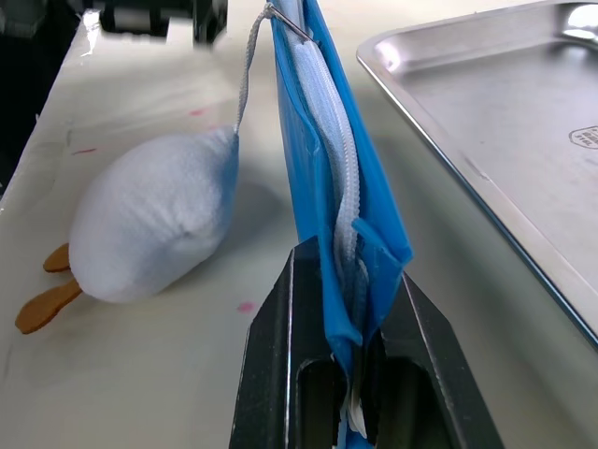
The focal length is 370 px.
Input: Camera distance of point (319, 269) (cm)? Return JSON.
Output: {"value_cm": 7.4}
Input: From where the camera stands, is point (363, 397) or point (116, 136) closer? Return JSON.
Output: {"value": "point (363, 397)"}
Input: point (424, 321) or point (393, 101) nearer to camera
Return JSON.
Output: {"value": "point (424, 321)"}
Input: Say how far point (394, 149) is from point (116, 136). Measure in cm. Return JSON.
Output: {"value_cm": 19.5}
